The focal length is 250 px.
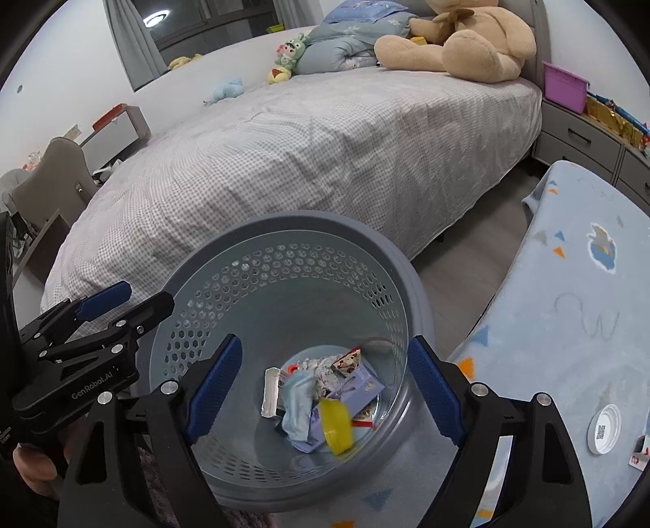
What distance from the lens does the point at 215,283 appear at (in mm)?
275

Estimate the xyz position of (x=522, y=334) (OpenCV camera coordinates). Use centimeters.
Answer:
(15.0, 4.7, 14.2)

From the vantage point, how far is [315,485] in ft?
0.31

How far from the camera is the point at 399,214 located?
0.49m

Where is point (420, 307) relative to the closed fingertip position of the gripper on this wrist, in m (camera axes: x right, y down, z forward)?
(0.059, -0.014, 0.019)

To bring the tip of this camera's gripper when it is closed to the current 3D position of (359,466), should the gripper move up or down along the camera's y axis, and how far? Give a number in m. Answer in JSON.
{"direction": "down", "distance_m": 0.064}

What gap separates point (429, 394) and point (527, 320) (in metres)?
0.13

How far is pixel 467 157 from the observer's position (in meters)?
0.51

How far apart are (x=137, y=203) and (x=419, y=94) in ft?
1.88

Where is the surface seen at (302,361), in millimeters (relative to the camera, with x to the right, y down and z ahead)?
(-40, 154, 413)

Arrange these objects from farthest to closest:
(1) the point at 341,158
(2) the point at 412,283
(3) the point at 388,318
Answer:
(1) the point at 341,158
(3) the point at 388,318
(2) the point at 412,283

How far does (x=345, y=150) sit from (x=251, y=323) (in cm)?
29.4

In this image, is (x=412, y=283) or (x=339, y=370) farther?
(x=339, y=370)

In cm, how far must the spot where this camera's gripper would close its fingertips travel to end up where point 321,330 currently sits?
26.6

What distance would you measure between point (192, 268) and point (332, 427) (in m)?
0.26

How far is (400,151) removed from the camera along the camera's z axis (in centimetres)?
40.3

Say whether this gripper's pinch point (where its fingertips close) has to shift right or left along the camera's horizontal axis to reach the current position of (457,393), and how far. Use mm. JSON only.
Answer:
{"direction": "right", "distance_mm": 46}

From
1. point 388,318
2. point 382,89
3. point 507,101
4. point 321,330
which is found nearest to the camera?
point 388,318

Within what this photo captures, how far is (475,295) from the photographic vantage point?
2.054 ft

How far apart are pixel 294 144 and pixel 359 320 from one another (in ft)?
0.85

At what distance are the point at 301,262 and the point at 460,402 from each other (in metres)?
0.24

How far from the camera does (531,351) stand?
13.2 centimetres

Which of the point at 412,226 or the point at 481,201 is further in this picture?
the point at 481,201

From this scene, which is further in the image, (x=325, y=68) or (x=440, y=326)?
(x=325, y=68)

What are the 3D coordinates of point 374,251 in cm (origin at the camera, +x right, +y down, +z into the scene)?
(4.0, -1.7, 20.0)

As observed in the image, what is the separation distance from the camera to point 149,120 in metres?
1.08

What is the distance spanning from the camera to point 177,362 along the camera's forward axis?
0.23 meters
